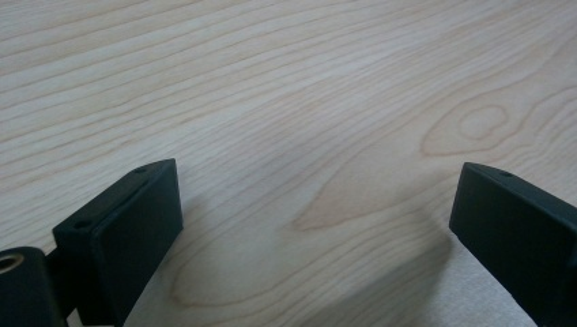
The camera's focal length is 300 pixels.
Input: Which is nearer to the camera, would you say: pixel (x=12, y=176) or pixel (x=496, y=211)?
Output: pixel (x=496, y=211)
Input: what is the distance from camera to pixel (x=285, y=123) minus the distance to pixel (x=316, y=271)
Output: 1 inch
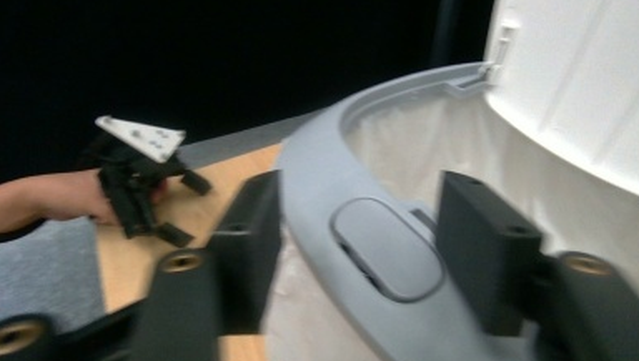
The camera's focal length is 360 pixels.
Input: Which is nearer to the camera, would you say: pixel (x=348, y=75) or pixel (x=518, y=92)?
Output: pixel (x=518, y=92)
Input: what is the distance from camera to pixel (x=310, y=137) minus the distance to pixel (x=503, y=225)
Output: 4 inches
